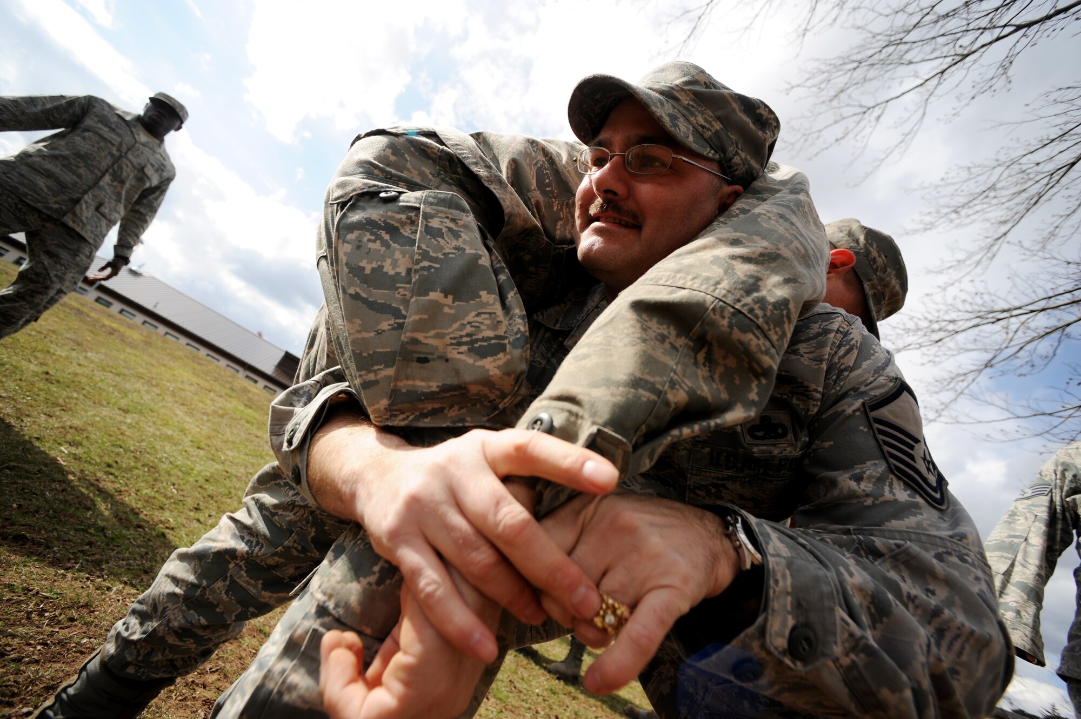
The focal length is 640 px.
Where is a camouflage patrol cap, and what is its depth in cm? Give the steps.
Position in the image: (686, 115)
Edges: (576, 85), (775, 139)
Apparent size = √((775 − 576)² + (139 − 85)²) = 206 px
Actual size ≈ 23.2 cm
Depth = focal length × actual size ÷ apparent size = 640 × 23.2 ÷ 206 = 72.1 cm
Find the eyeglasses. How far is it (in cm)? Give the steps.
Position in the image: (634, 160)
Edges: (575, 158), (731, 179)
Apparent size = √((731 − 575)² + (179 − 158)²) = 157 px
Actual size ≈ 17.9 cm
Depth = focal length × actual size ÷ apparent size = 640 × 17.9 ÷ 157 = 73.0 cm
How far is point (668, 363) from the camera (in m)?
0.447
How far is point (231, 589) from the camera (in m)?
0.771
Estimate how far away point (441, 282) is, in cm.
54.7
